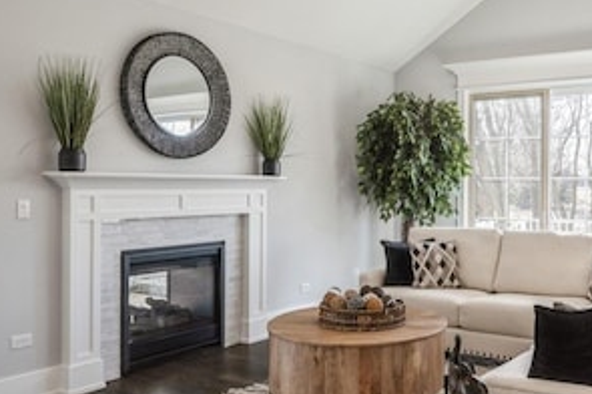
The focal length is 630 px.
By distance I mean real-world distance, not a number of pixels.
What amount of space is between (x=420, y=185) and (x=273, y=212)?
1432 mm

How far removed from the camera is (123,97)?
185 inches

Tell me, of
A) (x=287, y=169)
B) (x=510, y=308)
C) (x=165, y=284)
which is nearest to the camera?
(x=510, y=308)

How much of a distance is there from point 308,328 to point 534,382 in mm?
1613

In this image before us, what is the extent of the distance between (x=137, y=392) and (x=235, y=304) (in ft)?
4.58

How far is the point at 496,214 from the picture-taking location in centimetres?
664

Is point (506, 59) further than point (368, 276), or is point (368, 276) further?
point (506, 59)

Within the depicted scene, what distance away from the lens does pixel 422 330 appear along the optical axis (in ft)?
11.7

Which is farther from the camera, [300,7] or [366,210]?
[366,210]

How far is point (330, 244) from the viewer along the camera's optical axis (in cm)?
653

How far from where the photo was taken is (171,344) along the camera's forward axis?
512 centimetres

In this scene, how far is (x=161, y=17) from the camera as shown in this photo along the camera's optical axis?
4965mm

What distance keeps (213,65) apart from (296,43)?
3.53 ft

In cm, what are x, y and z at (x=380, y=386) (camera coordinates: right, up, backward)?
(46, -99, -333)

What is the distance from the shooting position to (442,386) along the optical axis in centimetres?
378

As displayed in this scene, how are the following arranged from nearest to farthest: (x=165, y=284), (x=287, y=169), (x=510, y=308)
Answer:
1. (x=510, y=308)
2. (x=165, y=284)
3. (x=287, y=169)

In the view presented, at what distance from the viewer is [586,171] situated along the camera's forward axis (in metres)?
5.98

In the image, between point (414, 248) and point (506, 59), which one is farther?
point (506, 59)

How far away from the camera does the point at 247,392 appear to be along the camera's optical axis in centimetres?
415

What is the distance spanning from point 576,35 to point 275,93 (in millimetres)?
3015

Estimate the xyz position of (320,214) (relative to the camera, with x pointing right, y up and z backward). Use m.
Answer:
(0.27, -0.17, -6.42)

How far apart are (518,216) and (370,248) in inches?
66.3

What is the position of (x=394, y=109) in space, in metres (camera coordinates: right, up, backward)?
(0.99, 0.86, -6.17)
